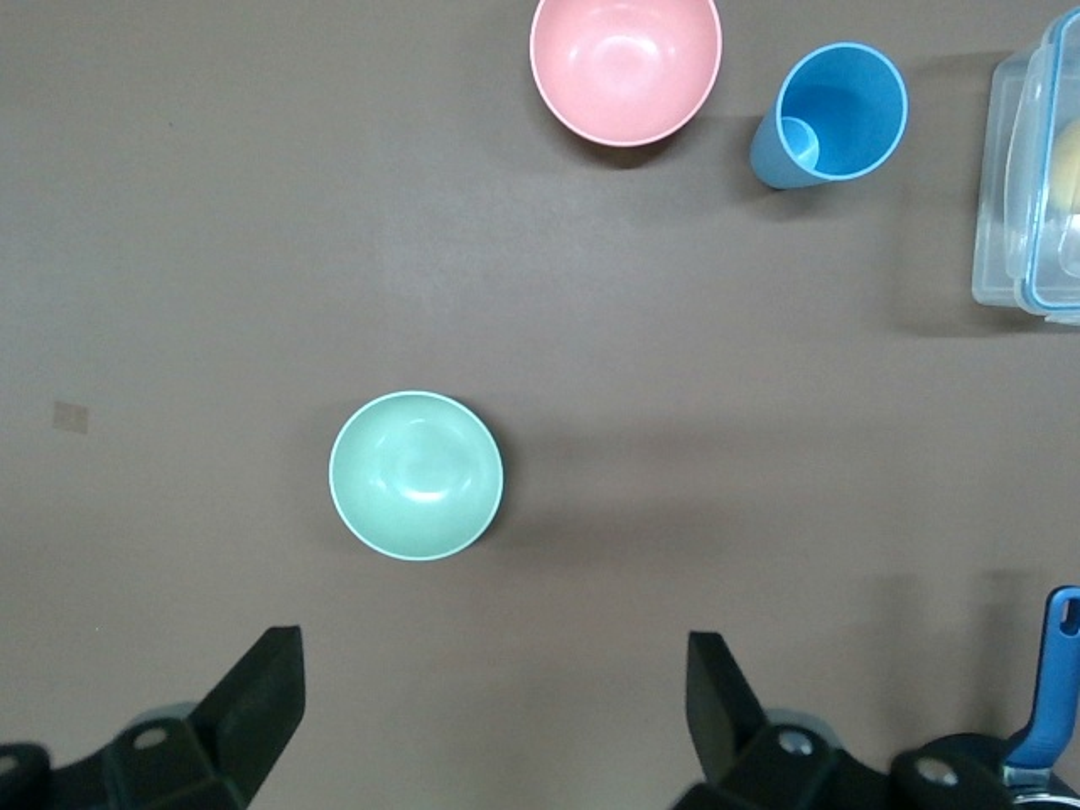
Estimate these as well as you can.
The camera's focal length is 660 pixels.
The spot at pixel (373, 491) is 2.1 centimeters above the tabletop.
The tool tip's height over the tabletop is 39.0 centimeters.
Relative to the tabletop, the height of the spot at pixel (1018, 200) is 5.2 centimeters.
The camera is 54.3 centimeters above the tabletop.
